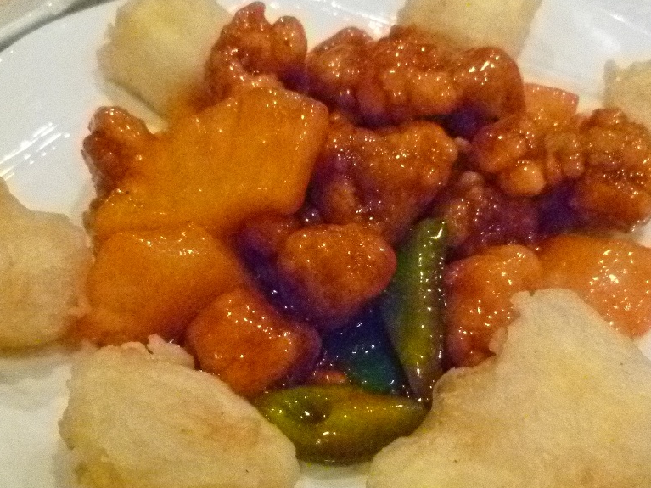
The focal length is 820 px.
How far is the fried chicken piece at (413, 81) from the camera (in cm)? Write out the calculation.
Endpoints: (305, 76), (520, 76)
Actual size ≈ 8.3 cm
Size in the image = 520 - 305 = 215 px
Depth = focal length · actual size / size in the image = 820 · 8.3 / 215 = 31.7 cm
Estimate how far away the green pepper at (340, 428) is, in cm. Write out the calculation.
Endpoints: (260, 411), (426, 411)
Actual size ≈ 4.8 cm
Size in the image = 426 - 260 = 166 px
Depth = focal length · actual size / size in the image = 820 · 4.8 / 166 = 23.7 cm
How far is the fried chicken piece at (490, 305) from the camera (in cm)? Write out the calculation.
Endpoints: (489, 247), (489, 357)
Actual size ≈ 3.4 cm
Size in the image = 357 - 247 = 110 px
Depth = focal length · actual size / size in the image = 820 · 3.4 / 110 = 25.3 cm
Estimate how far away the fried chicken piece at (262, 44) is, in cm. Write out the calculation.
Endpoints: (211, 51), (306, 50)
Actual size ≈ 3.8 cm
Size in the image = √((306 - 211)² + (51 - 50)²) = 95 px
Depth = focal length · actual size / size in the image = 820 · 3.8 / 95 = 32.8 cm
